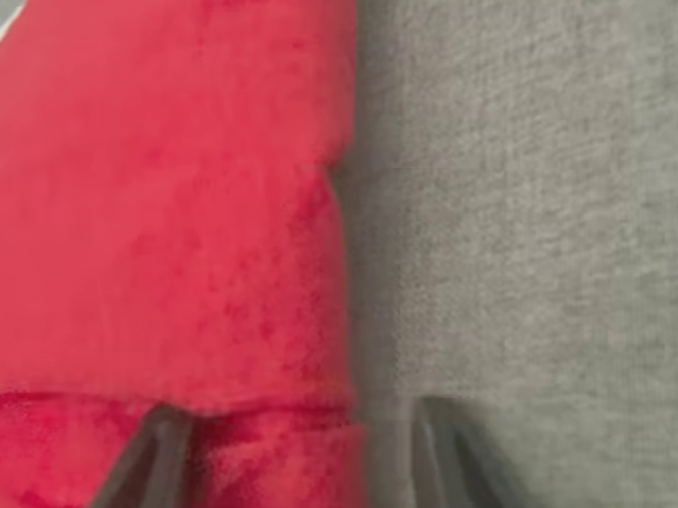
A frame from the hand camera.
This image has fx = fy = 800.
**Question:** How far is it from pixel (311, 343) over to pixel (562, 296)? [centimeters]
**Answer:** about 3 cm

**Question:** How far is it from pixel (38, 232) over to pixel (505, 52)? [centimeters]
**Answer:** about 7 cm

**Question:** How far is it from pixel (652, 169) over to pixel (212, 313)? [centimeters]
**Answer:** about 6 cm

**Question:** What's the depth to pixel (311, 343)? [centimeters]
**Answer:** about 10 cm

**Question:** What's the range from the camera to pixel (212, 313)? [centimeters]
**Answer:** about 10 cm

